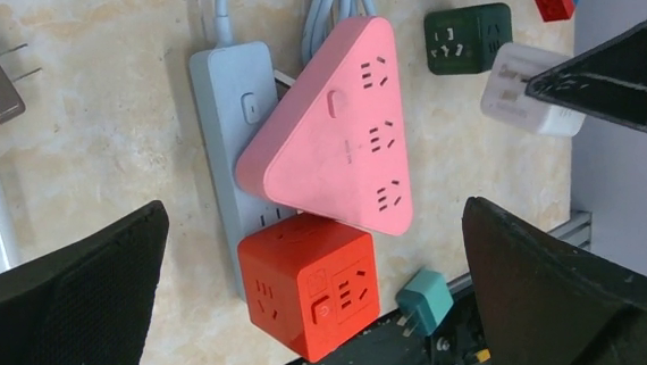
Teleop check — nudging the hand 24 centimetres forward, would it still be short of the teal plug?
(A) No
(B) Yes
A
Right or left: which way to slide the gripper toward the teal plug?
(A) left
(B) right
B
